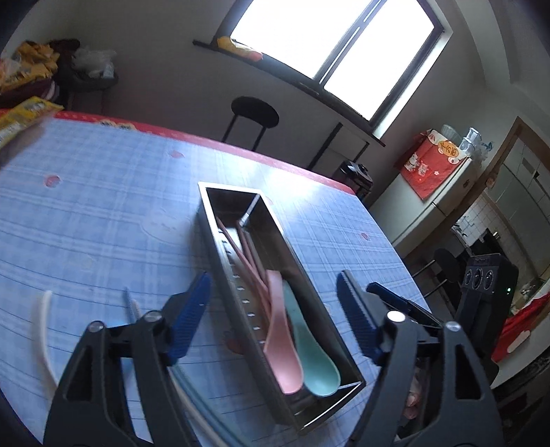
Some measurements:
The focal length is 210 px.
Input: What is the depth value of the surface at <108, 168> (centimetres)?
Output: The depth is 23.3 centimetres.
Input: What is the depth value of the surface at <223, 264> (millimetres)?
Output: 190 millimetres.
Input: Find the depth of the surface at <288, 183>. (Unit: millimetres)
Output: It's about 474 millimetres away.
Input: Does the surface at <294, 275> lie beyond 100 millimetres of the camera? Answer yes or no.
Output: yes
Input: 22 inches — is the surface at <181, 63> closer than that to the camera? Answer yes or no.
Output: no
